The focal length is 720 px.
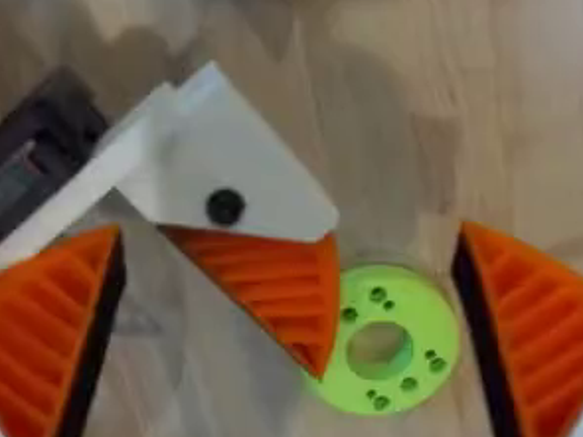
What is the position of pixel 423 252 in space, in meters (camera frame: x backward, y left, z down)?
(-0.403, -0.073, 0.019)

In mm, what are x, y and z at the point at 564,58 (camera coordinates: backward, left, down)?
(-370, -137, -81)

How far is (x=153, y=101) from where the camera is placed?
0.622ft

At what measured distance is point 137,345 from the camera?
412 mm

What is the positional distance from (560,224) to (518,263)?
0.863ft

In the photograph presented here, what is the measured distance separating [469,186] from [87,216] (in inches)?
8.01

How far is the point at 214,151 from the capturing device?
192 mm

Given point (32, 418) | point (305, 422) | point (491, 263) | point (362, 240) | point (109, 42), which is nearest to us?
point (32, 418)

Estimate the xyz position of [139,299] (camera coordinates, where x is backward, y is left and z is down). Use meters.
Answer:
(-0.402, 0.085, 0.045)

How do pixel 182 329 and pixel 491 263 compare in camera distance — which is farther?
pixel 182 329

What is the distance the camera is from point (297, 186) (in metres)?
0.199

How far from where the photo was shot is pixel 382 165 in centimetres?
38.3

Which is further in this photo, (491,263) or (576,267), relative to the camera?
(576,267)

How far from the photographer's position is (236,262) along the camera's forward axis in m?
0.216

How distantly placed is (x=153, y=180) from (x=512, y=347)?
0.331 ft

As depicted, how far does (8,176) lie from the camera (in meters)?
0.175

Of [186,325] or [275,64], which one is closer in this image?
[275,64]

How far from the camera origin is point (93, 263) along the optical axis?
16.6 cm

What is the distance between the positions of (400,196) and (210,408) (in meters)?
0.170

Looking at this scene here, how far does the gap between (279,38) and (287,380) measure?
19.7 centimetres

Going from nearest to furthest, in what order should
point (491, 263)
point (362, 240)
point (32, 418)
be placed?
point (32, 418)
point (491, 263)
point (362, 240)

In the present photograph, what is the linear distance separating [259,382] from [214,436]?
1.84 inches

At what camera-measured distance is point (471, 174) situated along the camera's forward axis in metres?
0.389
